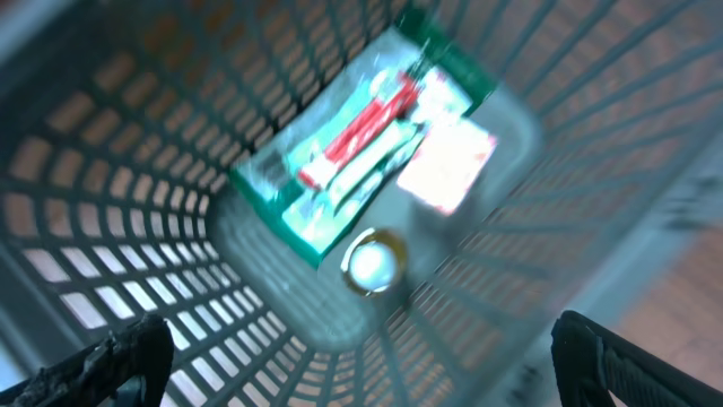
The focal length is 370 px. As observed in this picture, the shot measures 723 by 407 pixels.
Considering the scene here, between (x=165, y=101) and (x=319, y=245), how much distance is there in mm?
202

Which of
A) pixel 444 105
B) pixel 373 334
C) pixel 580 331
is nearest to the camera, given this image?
pixel 580 331

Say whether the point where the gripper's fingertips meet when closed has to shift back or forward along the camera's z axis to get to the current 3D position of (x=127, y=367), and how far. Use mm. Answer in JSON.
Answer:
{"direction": "back", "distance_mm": 22}

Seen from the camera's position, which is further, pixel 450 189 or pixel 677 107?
pixel 450 189

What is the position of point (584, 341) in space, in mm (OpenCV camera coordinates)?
(47, 29, 78)

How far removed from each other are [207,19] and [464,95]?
0.902ft

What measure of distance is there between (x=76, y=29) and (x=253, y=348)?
0.811 ft

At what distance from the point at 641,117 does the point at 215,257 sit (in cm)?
39.2

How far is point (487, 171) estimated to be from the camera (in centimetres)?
40.2

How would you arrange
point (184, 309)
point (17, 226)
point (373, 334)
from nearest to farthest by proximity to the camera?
point (17, 226)
point (184, 309)
point (373, 334)

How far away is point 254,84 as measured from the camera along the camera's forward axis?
1.062ft

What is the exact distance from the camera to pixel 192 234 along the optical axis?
377 millimetres

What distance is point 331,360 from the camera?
36.4cm

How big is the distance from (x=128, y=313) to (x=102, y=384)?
0.194 meters

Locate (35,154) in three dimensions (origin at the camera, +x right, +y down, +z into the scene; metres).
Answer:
(-0.193, -0.030, 0.214)

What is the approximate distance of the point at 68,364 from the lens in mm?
65

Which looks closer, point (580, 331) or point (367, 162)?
point (580, 331)

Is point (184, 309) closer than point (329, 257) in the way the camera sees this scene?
Yes

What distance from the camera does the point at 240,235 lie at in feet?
1.358

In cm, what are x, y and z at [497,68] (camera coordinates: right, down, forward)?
(14.4, -14.6, 39.2)

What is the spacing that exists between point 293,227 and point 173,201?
0.119 metres

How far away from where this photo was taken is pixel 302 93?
0.385 meters

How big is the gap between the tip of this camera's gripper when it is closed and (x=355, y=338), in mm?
310

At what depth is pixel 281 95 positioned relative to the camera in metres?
0.362

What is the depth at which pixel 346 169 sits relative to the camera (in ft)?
1.250

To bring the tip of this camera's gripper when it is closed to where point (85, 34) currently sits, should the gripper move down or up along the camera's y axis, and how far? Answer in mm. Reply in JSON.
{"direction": "up", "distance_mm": 123}

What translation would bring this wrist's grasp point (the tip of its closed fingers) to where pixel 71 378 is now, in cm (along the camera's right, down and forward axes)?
(-4.9, -0.4, -3.3)
